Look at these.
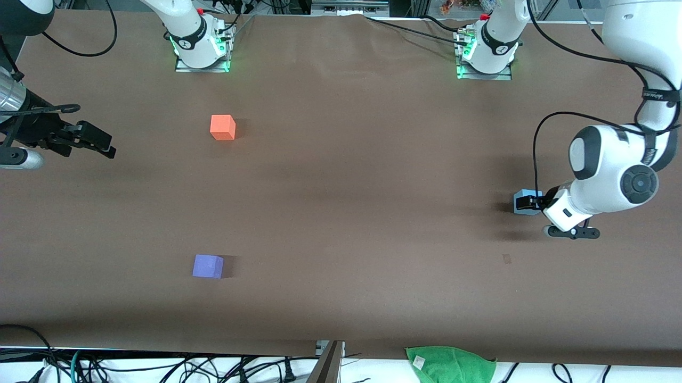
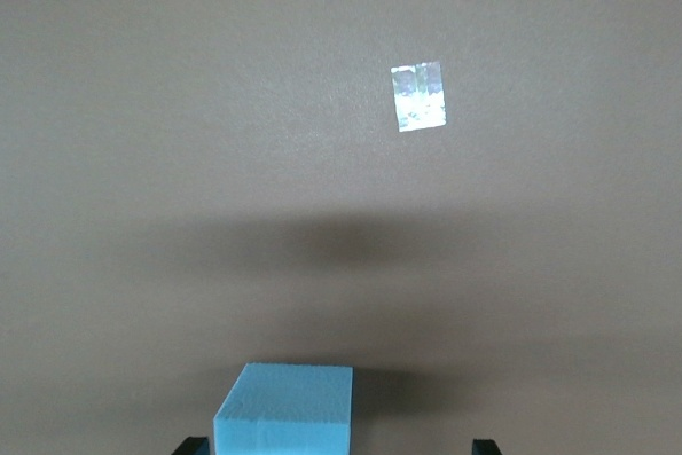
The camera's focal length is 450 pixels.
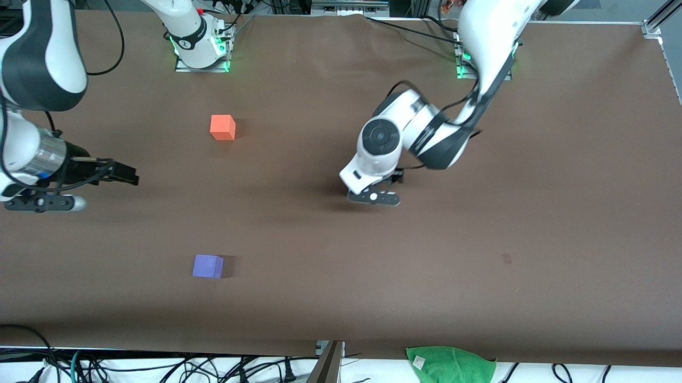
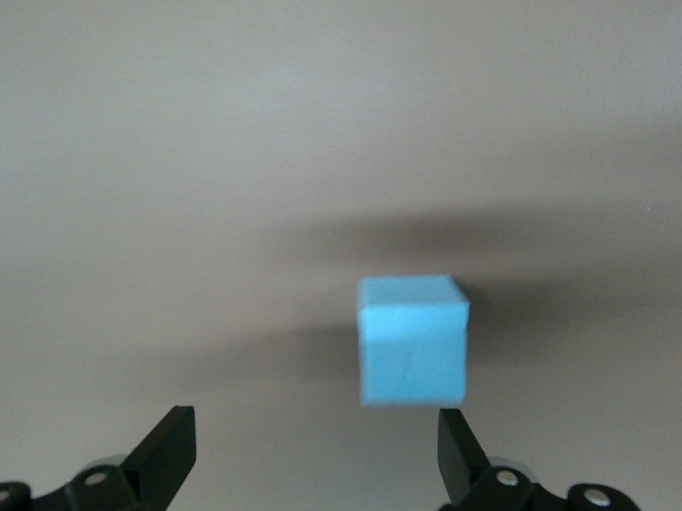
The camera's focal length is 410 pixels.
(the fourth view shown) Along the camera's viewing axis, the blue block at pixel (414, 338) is 22.2 cm out.
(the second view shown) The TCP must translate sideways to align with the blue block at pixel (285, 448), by 3.0 cm left.
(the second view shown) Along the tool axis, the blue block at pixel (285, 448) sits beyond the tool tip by 4.1 cm.
